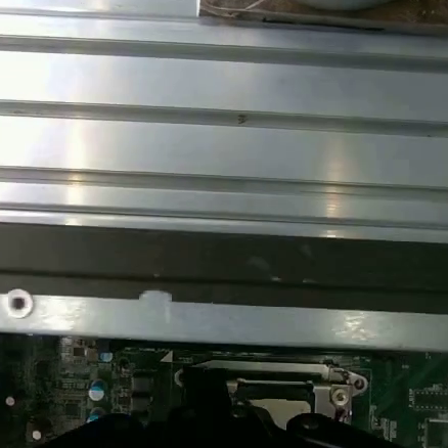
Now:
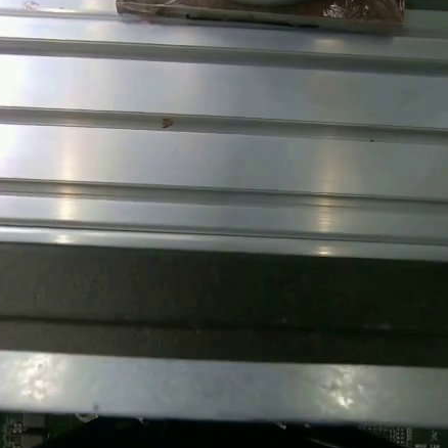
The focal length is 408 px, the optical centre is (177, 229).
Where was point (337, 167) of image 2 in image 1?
[397, 161]
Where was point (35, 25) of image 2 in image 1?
[120, 26]
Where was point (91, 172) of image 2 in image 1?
[175, 165]
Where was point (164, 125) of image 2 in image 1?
[239, 121]
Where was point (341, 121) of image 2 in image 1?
[402, 118]
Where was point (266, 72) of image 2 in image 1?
[334, 72]
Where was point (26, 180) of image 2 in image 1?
[115, 172]
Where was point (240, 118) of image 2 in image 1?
[311, 115]
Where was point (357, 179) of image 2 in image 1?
[415, 172]
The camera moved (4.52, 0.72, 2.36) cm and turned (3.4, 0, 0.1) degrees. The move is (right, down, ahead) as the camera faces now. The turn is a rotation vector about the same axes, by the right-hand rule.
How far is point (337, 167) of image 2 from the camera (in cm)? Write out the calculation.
In image 1: (397, 161)
Lens distortion: small
With the camera's turn undone = (397, 161) rotated by (-3.4, 0, -0.1) degrees = (395, 185)
Disparity in x = 395 - 337 = 58 px
Pixels from centre = 395 - 177 = 218 px
Depth = (focal length * move right - pixels from centre * move ahead) / disparity = (408 * 4.52 - 218 * 2.36) / 58 = (1844.16 - 514.48) / 58 = 1329.68 / 58 = 22.9 cm
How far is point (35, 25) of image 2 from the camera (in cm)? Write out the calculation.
In image 1: (120, 26)
Lens distortion: small
With the camera's turn undone = (120, 26) rotated by (-3.4, 0, -0.1) degrees = (121, 55)
Disparity in x = 121 - 35 = 86 px
Pixels from centre = 121 - 177 = -56 px
Depth = (focal length * move right - pixels from centre * move ahead) / disparity = (408 * 4.52 - (-56) * 2.36) / 86 = (1844.16 - (-132.16)) / 86 = 1976.32 / 86 = 23.0 cm
